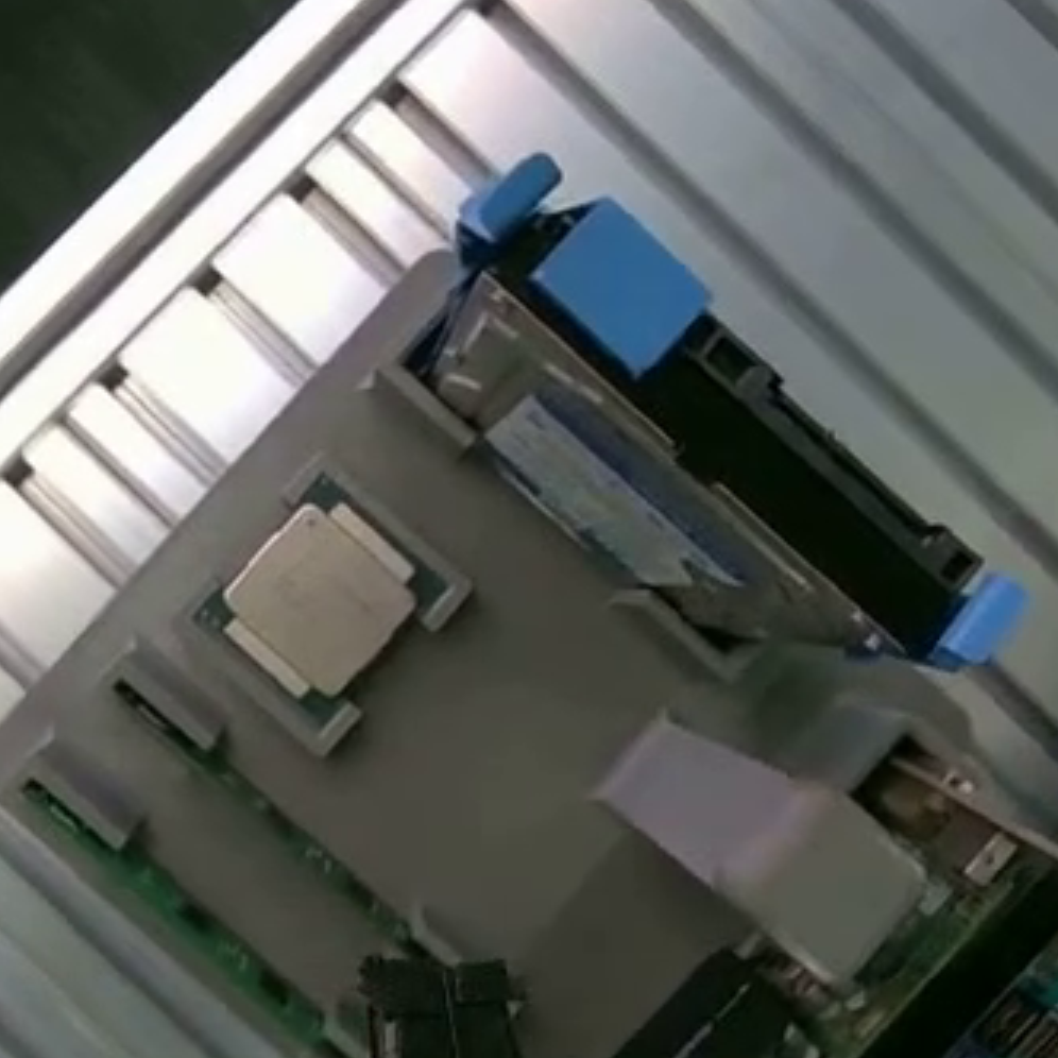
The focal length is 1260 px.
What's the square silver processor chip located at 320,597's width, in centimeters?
4.3 centimeters
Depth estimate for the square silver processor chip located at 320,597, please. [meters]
0.350 meters
